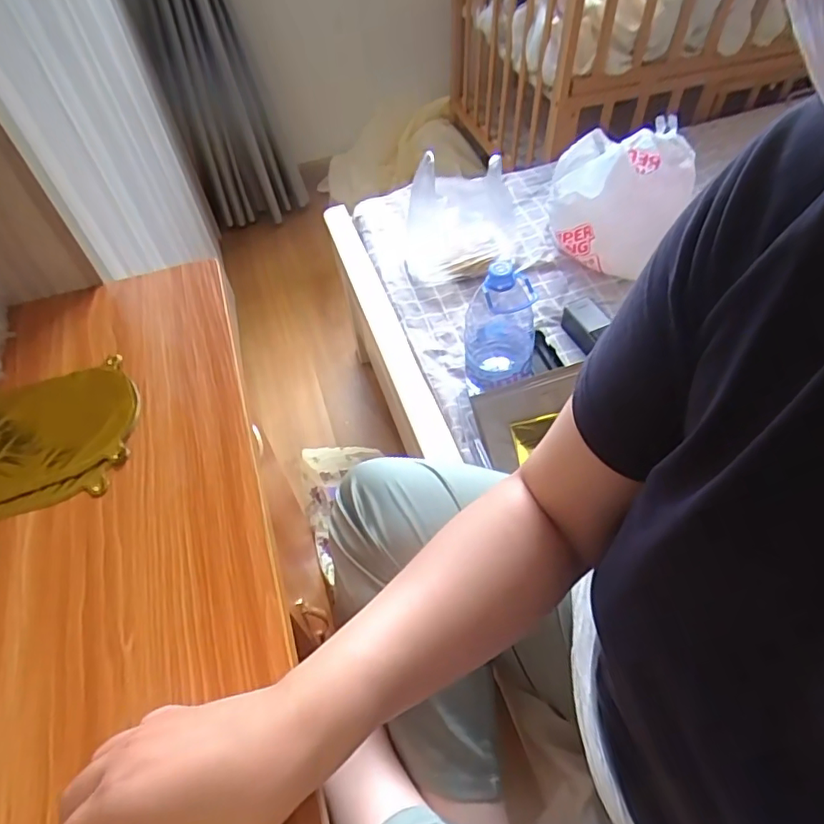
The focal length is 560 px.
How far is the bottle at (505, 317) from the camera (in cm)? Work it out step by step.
Opposite edges: (499, 260), (494, 388)
Physical span ≈ 18.6 cm
Apparent span = sqrt((499 - 494)^2 + (388 - 260)^2) = 128 px
Distance from the camera = focal length * physical span / apparent span = 560 * 18.6 / 128 = 81.4 cm
